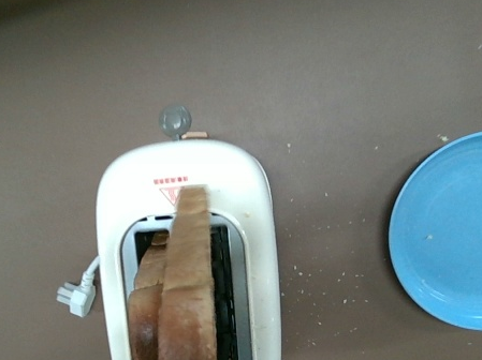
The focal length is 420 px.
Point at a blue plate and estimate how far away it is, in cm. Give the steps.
Position in the image: (471, 226)
Opposite edges: (471, 135), (471, 328)
Span in pixels = 328 - 135 = 193 px
Physical span ~ 19.3 cm
Distance = focal length * physical span / span in pixels = 420 * 19.3 / 193 = 42.0 cm
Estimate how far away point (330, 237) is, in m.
0.44
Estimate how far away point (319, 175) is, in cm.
43.4
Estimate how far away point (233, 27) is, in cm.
42.3
